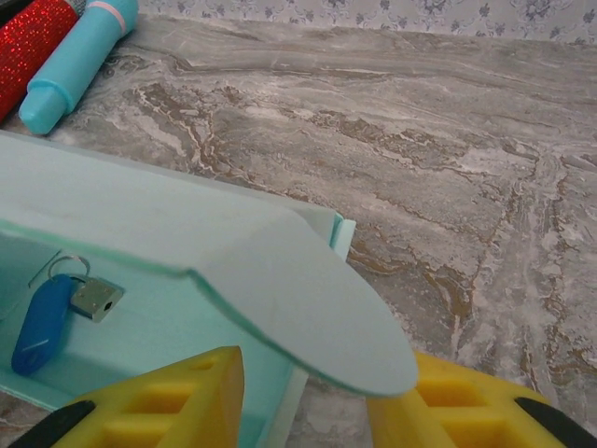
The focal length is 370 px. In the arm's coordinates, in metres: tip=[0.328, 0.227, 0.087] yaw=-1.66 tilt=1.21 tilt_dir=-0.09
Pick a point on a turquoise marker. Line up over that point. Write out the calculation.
Turquoise marker: pixel (57, 88)
Going straight down, the gripper lands at: (303, 362)
Error right in the image ≈ -0.183 m
Error up in the image ≈ 0.226 m
Image right, in the arm's axes = (cos(yaw), sin(yaw)) = (cos(-1.66), sin(-1.66)) = (-0.089, -0.996)
Image up, in the arm's axes = (-sin(yaw), cos(yaw)) = (0.996, -0.089)
Move = error right · image right + error up · image up = -0.183 · (-0.089, -0.996) + 0.226 · (0.996, -0.089) = (0.241, 0.162) m
Goal = tip + move = (0.328, 0.227) + (0.241, 0.162) = (0.569, 0.389) m
Distance to move = √(0.241² + 0.162²) = 0.290 m
Lined up before moving (within 0.02 m)? 0.290 ≥ 0.02, so no
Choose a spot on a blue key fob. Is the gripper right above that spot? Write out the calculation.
Blue key fob: pixel (38, 343)
Going straight down, the gripper lands at: (303, 362)
Error right in the image ≈ -0.115 m
Error up in the image ≈ 0.033 m
Image right, in the arm's axes = (cos(yaw), sin(yaw)) = (cos(-1.66), sin(-1.66)) = (-0.089, -0.996)
Image up, in the arm's axes = (-sin(yaw), cos(yaw)) = (0.996, -0.089)
Move = error right · image right + error up · image up = -0.115 · (-0.089, -0.996) + 0.033 · (0.996, -0.089) = (0.043, 0.112) m
Goal = tip + move = (0.328, 0.227) + (0.043, 0.112) = (0.371, 0.339) m
Distance to move = √(0.043² + 0.112²) = 0.120 m
Lined up (within 0.02 m)? 0.120 ≥ 0.02, so no
